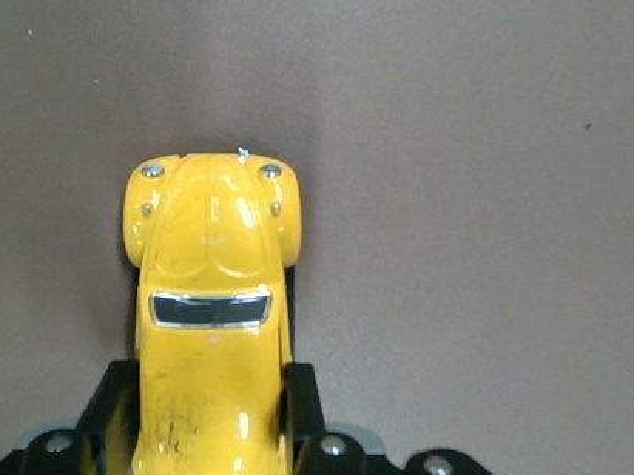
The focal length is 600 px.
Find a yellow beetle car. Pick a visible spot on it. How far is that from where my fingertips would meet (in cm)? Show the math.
Where the fingertips would meet: at (214, 397), depth: about 16.4 cm
Yellow beetle car: at (210, 219), depth: about 14.4 cm
Ahead = object depth - fingertip depth = 14.4 - 16.4 = -2.0 cm
Right of the fingertips: about 0.0 cm
Down from the fingertips: about -5.0 cm
Distance = sqrt(ahead^2 + right^2 + down^2) = sqrt((-2.0)^2 + 0.0^2 + (-5.0)^2) = 5.4 cm
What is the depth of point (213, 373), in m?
0.140
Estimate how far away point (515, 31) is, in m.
0.178
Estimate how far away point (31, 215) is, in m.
0.170
